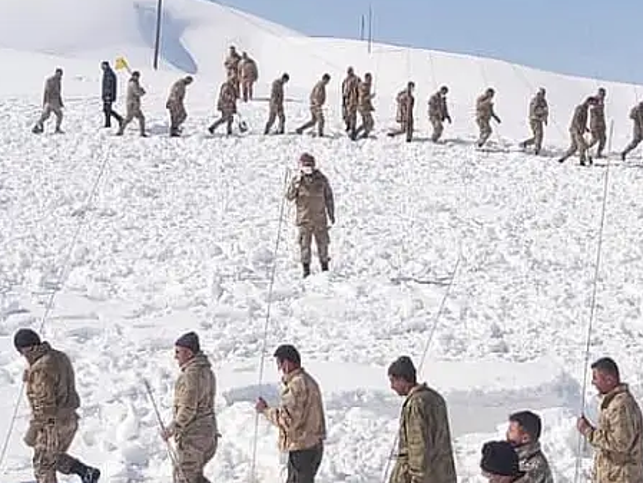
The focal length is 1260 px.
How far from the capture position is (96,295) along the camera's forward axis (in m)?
16.5

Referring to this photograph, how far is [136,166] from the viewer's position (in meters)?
25.5

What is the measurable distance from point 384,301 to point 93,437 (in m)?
6.11

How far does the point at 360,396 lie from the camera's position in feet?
39.6

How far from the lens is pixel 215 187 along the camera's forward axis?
23986 mm

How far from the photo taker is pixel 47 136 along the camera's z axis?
28304 millimetres

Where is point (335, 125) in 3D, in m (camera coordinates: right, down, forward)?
(0.39, -3.06, 33.48)

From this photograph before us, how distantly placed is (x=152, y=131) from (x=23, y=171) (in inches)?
218

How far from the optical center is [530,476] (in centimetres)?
761

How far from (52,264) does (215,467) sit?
788 cm

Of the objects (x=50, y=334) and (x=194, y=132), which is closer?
(x=50, y=334)

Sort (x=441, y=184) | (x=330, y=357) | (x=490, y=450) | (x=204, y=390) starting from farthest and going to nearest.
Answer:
1. (x=441, y=184)
2. (x=330, y=357)
3. (x=204, y=390)
4. (x=490, y=450)

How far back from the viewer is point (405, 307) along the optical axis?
1613 centimetres

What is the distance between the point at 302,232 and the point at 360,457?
7.11 meters

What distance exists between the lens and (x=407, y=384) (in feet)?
28.0

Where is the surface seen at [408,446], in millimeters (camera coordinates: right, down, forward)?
(599, 1405, 8545)

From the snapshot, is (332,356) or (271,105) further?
(271,105)

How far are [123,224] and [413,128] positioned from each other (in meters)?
12.4

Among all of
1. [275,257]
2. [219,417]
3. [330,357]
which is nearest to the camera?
[219,417]

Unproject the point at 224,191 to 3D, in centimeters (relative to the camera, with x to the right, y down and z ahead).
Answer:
(-181, -92, 2360)

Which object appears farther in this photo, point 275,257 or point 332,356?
point 275,257

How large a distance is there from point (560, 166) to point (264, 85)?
89.9 feet

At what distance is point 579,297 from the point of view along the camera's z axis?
56.5 ft
